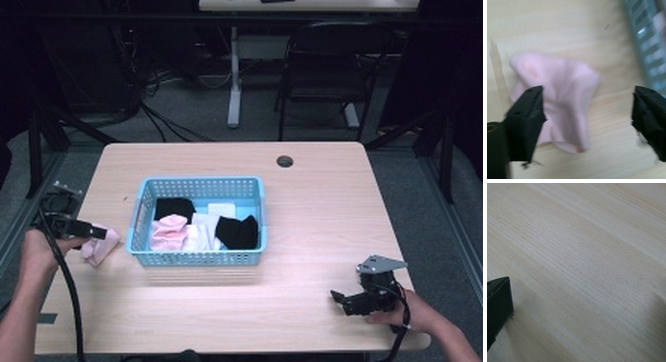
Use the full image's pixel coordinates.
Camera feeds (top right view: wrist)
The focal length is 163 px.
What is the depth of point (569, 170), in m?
0.174
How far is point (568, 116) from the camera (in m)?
0.162
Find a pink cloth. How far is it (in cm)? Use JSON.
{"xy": [566, 92], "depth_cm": 16.1}
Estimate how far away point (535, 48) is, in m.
0.184
